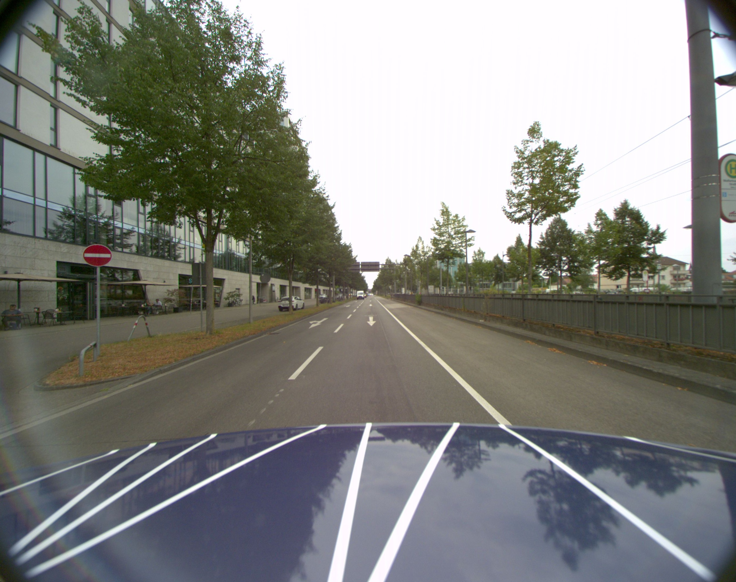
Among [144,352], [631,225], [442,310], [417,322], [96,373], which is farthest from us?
[631,225]

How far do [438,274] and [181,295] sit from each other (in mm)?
56822

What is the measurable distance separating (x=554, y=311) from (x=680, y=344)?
119 inches

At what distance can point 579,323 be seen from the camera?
647cm

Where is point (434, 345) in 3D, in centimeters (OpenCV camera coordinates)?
(203, 160, 804)

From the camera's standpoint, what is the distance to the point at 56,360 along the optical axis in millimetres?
7722

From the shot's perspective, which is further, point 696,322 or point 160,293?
point 160,293

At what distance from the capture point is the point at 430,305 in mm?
22520

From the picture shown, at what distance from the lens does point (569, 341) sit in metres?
6.65

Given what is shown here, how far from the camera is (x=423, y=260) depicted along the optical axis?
3048cm

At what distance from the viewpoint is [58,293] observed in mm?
15669

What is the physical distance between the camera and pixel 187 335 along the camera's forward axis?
1163 centimetres

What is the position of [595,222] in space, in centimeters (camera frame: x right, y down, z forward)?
(1723, -545, 1972)

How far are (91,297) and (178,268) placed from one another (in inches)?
369

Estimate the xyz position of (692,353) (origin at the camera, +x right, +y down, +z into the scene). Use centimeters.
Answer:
(527, 98, 421)

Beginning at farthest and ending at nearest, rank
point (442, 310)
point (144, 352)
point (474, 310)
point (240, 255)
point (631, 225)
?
point (240, 255) > point (631, 225) > point (442, 310) > point (474, 310) > point (144, 352)

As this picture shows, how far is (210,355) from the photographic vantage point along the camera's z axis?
7.35 metres

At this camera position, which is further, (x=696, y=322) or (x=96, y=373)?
(x=96, y=373)

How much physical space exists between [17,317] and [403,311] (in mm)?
22485

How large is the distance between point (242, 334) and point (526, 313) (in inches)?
425

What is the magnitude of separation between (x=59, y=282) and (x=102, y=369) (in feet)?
47.5

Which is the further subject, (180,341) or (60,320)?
(60,320)

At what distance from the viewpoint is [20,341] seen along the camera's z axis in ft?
34.7
